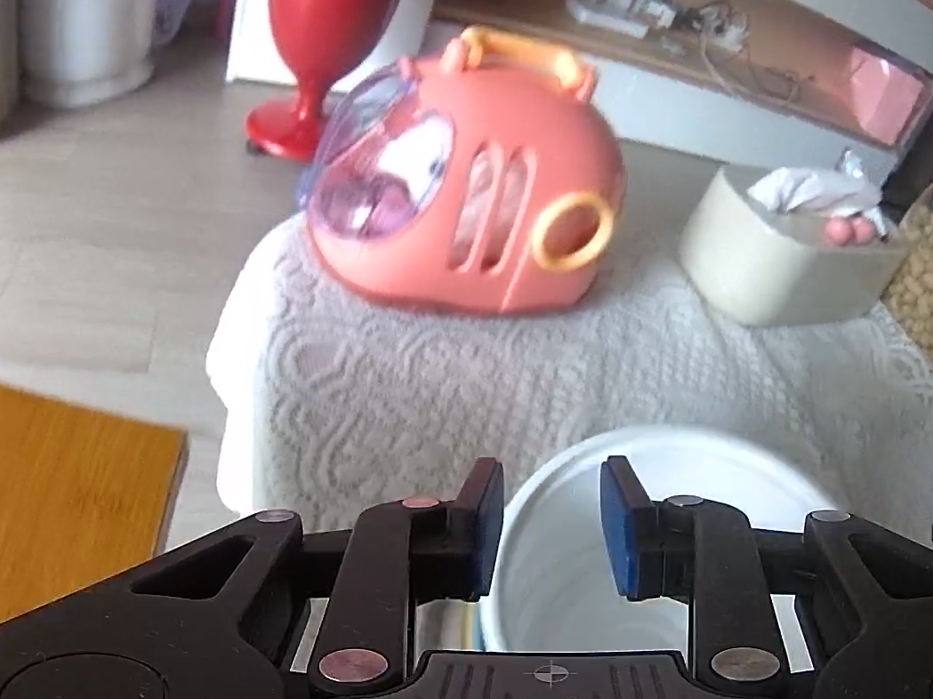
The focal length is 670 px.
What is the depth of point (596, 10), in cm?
173.2
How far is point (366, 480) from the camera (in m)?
0.34
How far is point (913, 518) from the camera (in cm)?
46.1
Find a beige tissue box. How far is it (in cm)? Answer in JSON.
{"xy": [766, 268], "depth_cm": 53.1}
